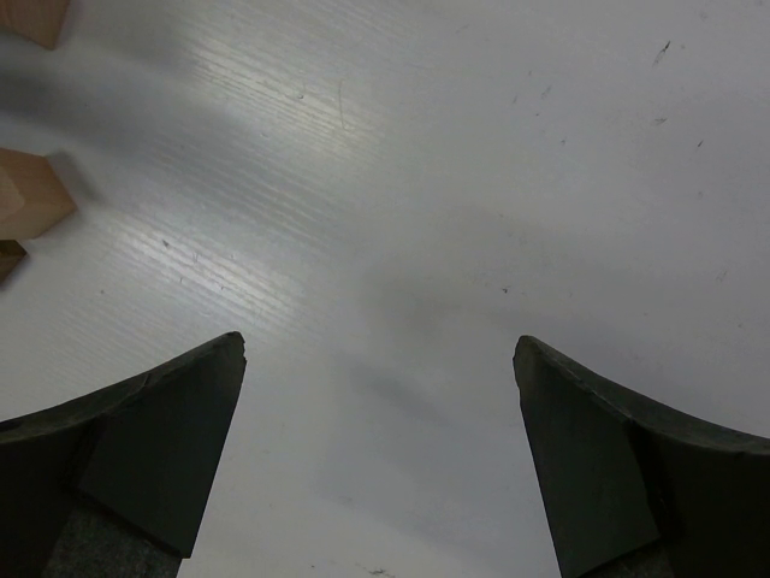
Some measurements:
Query: Left or right: which way must the jaws travel to line up with the tan block at (36,201)?
Result: left
Query: Euclidean distance, fingertips → the tan cube at (12,252)? In millimeters, please. Leave out the unit.
Result: 201
Query: How far in the gripper's pointing direction does the tan block at (36,201) lie beyond the fingertips? In millimeters, please. Leave out the unit.
Result: 78
